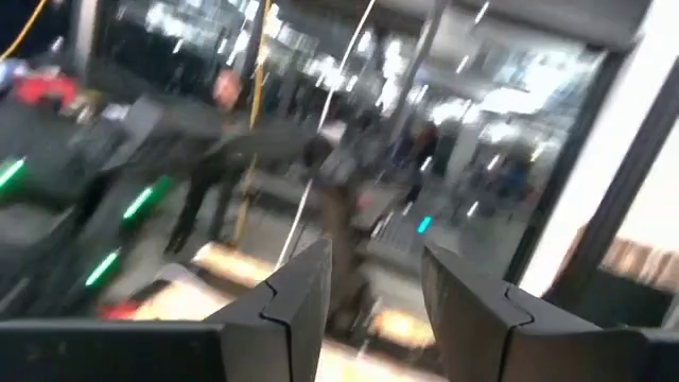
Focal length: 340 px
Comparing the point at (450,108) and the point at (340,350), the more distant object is the point at (450,108).
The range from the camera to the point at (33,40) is 3.3 metres.
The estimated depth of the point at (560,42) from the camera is 3.2 metres.
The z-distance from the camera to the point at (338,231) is 0.6 metres.
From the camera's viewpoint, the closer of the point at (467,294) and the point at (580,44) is the point at (467,294).
